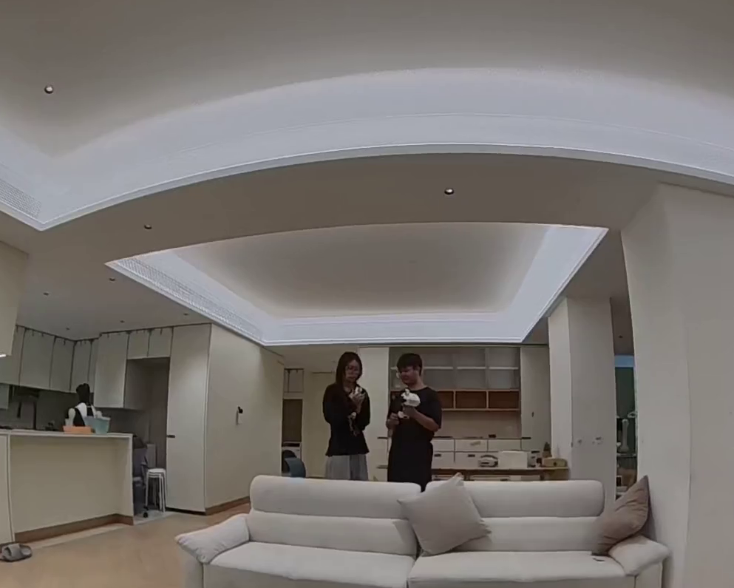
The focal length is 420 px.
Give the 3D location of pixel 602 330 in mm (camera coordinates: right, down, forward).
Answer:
(2257, 266, 3635)

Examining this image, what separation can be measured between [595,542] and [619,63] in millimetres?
2523

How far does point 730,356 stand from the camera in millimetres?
1534

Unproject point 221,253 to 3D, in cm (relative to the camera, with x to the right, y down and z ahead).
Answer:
(-137.8, -43.0, 390.7)

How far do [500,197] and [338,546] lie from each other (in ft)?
7.51

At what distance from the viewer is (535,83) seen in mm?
1898

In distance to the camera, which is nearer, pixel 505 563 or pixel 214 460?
pixel 505 563

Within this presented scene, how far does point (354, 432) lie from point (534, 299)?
98.52 inches

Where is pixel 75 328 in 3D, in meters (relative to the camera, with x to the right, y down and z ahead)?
(-4.240, 0.235, 5.249)

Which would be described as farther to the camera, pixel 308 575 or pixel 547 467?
pixel 547 467

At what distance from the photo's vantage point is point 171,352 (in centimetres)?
517.6

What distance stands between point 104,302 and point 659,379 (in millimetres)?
5108

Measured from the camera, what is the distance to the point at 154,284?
12.598 feet

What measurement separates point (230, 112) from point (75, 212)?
4.175ft

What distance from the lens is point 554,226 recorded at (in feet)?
10.49

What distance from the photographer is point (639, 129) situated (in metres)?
1.88

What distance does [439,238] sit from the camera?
11.709ft

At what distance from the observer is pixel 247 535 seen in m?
2.35

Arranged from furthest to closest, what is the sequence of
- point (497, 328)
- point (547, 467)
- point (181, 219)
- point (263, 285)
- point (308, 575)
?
point (497, 328)
point (263, 285)
point (547, 467)
point (181, 219)
point (308, 575)

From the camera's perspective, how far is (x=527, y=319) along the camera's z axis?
16.553 ft

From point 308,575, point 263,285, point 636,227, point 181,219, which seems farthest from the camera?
point 263,285

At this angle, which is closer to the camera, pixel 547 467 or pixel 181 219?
pixel 181 219

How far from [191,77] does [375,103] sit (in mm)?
963
